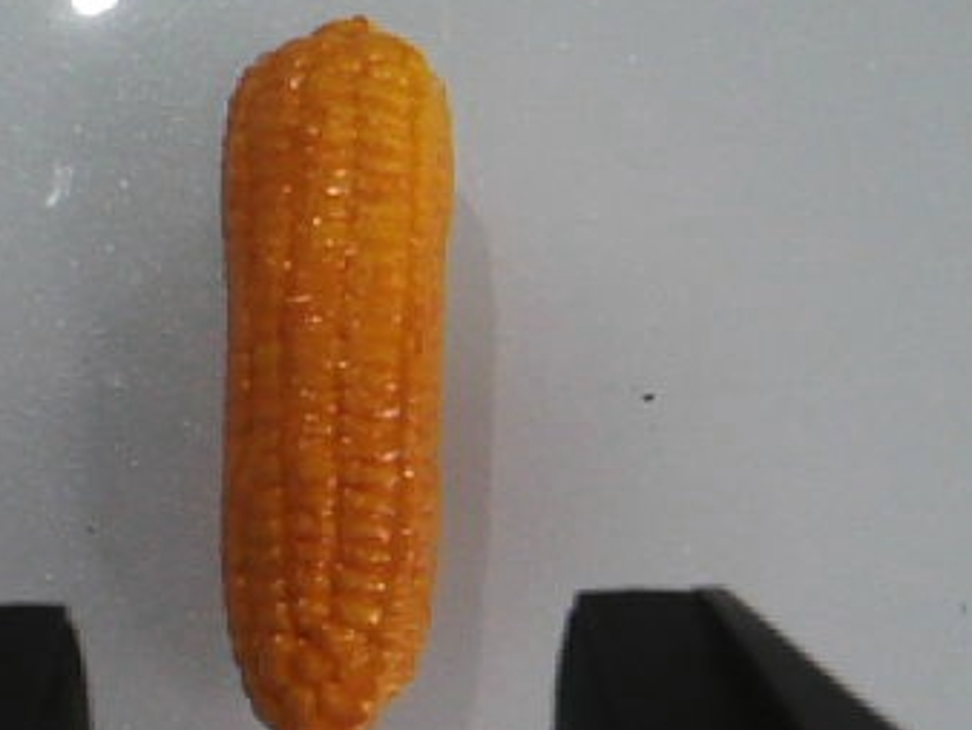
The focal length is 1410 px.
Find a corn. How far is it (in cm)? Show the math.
Position in the image: (340, 125)
Edge pixels: (229, 392), (439, 394)
Size in pixels = √((439 - 229)² + (394 - 392)²) = 210 px
Actual size ≈ 3.8 cm
Distance from the camera = focal length × actual size / size in pixels = 1410 × 3.8 / 210 = 25.5 cm
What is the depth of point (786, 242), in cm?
29.0
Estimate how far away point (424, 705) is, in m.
0.270
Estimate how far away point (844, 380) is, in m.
0.281
